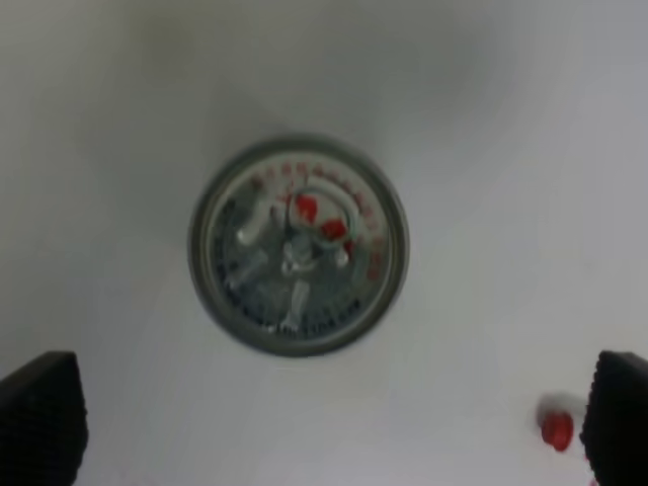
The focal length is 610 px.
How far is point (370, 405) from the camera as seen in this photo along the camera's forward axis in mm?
258

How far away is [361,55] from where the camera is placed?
9.95 inches

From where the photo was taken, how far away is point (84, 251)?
250mm

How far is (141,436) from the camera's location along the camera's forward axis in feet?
0.833

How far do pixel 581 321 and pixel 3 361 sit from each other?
237mm

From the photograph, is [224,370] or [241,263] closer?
[241,263]

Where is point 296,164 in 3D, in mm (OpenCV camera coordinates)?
(-8, -21, 166)

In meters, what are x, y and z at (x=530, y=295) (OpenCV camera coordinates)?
(0.085, 0.022, 0.259)

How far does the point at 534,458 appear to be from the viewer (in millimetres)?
261

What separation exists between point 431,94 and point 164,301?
0.139m

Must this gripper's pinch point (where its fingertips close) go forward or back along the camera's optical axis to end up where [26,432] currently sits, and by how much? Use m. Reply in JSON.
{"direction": "back", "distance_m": 0.023}

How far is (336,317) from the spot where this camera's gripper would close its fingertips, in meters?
0.047

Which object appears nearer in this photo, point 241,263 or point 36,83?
point 241,263

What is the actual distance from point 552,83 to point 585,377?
12.3 centimetres

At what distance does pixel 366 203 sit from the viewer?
6.55 inches

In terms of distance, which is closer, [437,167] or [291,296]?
[291,296]

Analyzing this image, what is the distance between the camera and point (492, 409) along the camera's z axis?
0.260 metres

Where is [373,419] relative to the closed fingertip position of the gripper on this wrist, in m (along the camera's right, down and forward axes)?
(0.017, 0.044, 0.138)

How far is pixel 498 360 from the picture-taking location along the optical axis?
259 mm

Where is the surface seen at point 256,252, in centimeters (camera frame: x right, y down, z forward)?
(-1.9, 0.2, 16.8)

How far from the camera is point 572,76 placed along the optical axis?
0.845 feet

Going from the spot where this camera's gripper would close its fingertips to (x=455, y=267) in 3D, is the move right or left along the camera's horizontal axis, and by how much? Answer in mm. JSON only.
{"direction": "right", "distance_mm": 51}

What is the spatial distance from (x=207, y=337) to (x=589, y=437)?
0.166m

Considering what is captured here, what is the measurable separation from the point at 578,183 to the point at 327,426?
0.145 meters

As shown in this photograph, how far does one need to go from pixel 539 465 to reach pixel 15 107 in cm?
25.8
